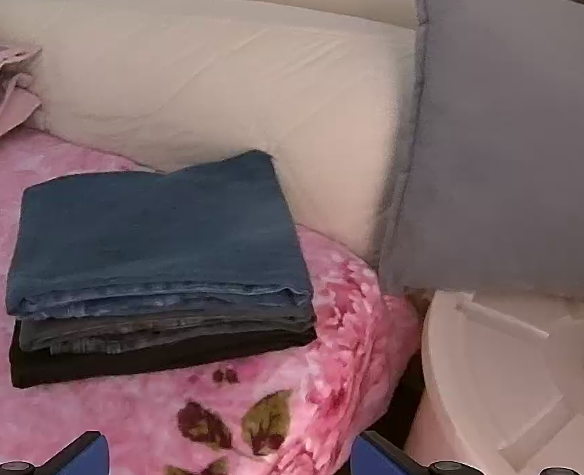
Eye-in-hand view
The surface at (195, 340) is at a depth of 501 mm.
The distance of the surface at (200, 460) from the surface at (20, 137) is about 775 mm.
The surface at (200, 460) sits 433 mm from the camera.
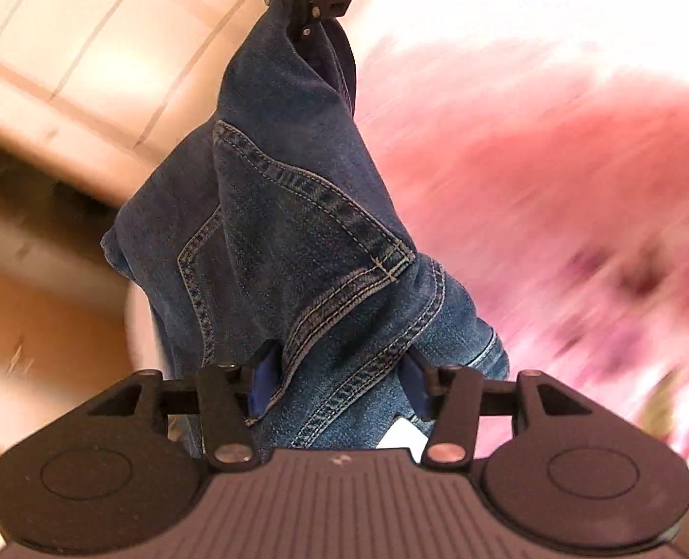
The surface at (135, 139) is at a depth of 1678 mm.
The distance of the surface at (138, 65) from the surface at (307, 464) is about 2101 mm.
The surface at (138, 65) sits 1435 mm from the camera.
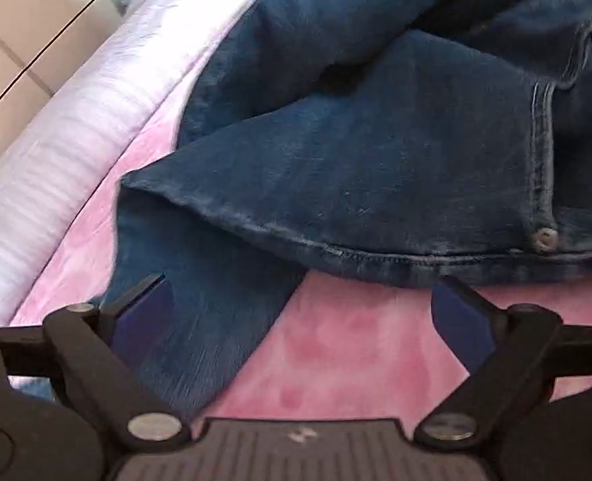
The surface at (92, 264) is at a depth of 533 mm.
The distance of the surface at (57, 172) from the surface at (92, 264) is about 202 mm.
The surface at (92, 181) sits 671 mm from the camera.
